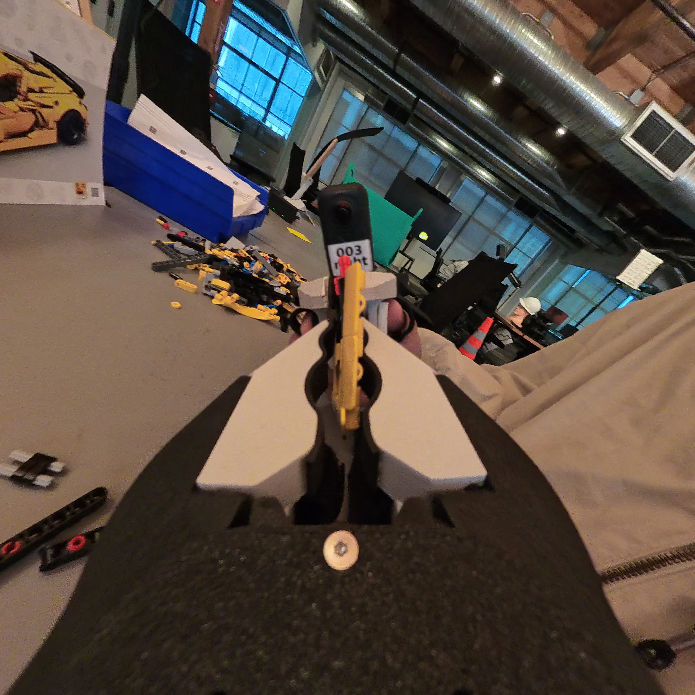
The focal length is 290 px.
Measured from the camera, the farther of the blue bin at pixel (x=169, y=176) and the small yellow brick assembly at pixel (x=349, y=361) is the blue bin.
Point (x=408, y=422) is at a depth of 0.079 meters.
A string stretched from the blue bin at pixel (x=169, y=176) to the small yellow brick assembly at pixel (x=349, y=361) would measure 0.546 meters.
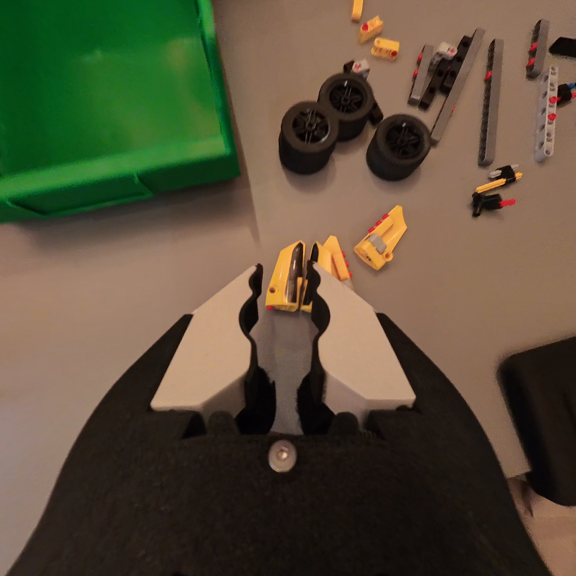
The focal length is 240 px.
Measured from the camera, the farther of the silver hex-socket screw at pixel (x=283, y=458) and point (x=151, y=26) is point (x=151, y=26).
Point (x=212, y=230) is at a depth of 0.196 meters.
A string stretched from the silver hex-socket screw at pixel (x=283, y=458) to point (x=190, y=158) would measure 0.161 meters.
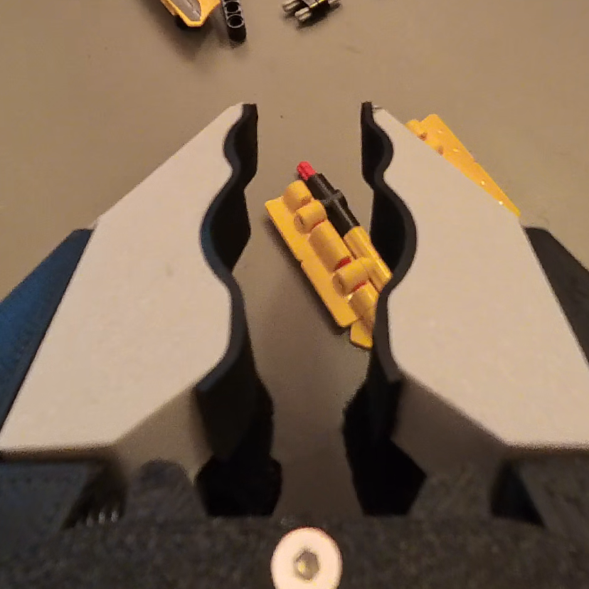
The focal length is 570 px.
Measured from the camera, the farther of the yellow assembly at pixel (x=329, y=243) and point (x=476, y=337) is the yellow assembly at pixel (x=329, y=243).
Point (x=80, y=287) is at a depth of 0.086 meters.
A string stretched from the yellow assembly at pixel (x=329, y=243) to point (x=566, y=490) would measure 0.122 meters.
